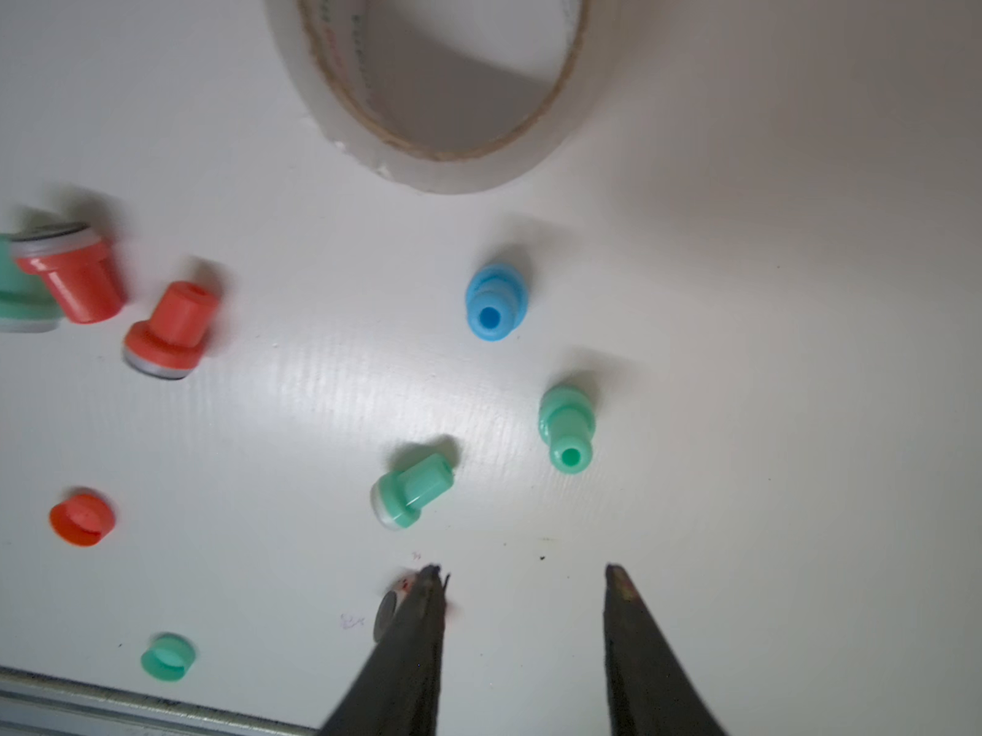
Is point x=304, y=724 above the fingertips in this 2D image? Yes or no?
No
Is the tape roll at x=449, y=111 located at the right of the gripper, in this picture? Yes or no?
No
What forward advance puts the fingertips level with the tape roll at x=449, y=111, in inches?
4.6 in
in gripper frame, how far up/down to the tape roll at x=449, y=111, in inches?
3.8 in up
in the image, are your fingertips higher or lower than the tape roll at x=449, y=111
Lower
